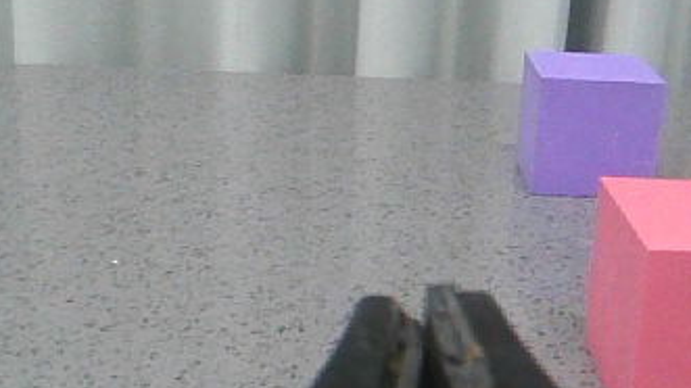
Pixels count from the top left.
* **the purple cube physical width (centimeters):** 6.9
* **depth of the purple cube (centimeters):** 49.2
